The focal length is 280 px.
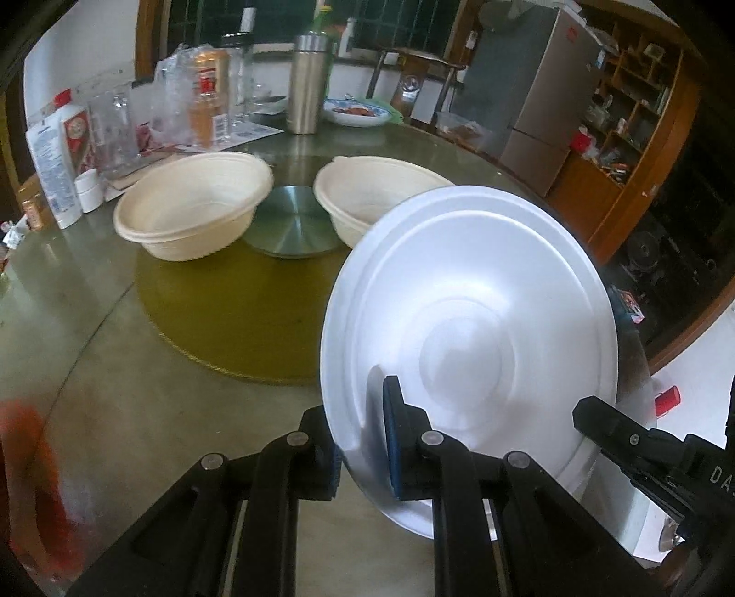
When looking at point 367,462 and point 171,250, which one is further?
point 171,250

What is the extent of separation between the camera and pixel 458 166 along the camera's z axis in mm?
468

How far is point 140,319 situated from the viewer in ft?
0.60

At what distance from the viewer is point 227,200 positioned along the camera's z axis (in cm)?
24.3

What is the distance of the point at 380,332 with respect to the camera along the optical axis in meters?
0.12

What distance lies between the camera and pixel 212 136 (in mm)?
319

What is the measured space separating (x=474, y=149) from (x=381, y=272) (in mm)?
715

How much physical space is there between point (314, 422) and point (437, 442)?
0.04 meters

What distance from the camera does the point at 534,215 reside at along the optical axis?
0.380 feet

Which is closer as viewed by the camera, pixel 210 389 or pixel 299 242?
pixel 210 389

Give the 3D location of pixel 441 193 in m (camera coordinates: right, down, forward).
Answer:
(0.033, -0.051, 0.112)

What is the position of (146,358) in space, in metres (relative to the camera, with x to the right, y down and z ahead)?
(-0.167, 0.036, 0.168)

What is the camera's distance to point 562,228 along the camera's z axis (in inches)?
4.48

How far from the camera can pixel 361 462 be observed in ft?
0.26

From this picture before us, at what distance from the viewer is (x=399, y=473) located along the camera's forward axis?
0.224 feet

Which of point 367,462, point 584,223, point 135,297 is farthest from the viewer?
point 584,223

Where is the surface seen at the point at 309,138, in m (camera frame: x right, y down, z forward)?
(-0.093, -0.291, 0.408)

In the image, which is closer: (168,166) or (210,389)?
(210,389)

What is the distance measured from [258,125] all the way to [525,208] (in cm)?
50.2

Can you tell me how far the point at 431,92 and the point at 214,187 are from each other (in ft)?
4.29

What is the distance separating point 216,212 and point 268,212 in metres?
0.05

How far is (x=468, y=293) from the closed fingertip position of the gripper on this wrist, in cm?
7.5

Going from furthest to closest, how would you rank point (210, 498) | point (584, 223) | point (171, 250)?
point (584, 223) > point (171, 250) > point (210, 498)

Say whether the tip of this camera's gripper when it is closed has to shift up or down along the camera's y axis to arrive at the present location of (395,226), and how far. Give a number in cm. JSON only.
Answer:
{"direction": "up", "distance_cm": 6.8}

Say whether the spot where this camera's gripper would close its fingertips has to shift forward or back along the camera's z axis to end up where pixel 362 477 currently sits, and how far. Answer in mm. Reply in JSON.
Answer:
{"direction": "back", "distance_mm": 52}

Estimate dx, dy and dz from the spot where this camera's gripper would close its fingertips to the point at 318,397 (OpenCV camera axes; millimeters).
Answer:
(-31, 24, 52)

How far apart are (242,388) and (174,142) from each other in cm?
42.9
